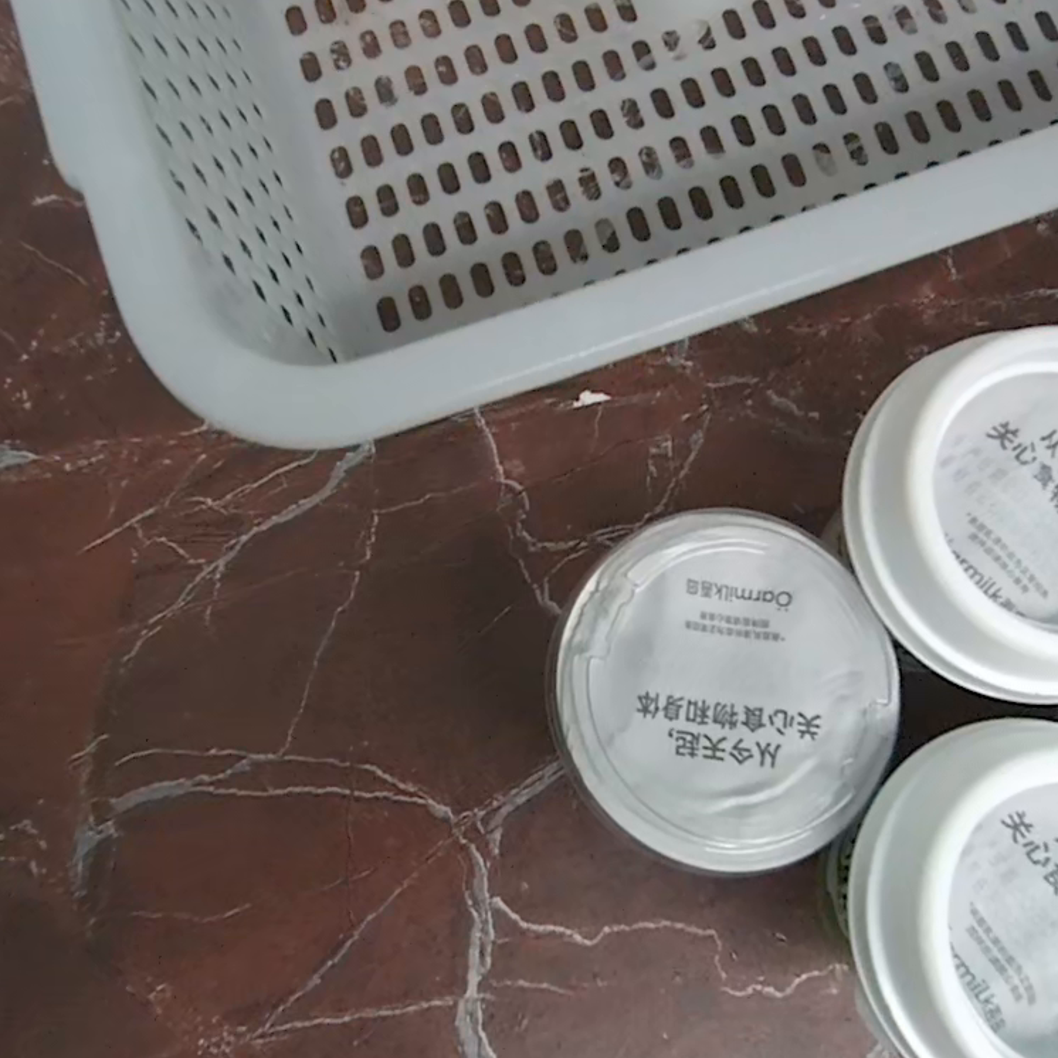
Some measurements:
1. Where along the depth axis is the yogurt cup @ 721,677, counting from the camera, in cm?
I'd estimate 20.5 cm.
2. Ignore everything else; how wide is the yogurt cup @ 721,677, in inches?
2.8 in wide.
